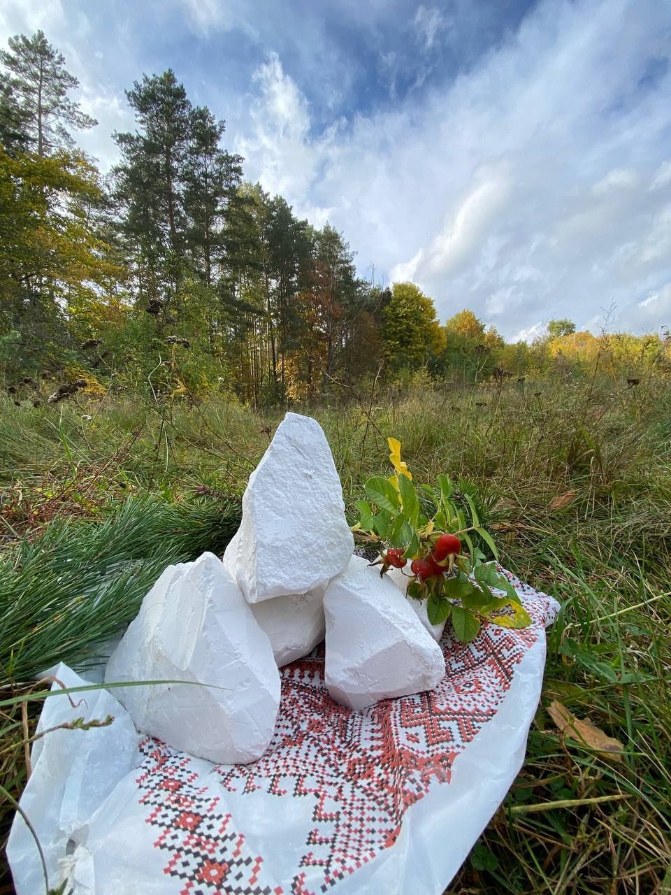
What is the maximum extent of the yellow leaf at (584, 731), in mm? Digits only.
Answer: 52
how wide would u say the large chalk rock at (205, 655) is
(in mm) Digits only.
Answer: 90
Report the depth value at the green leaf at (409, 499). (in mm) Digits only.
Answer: 290
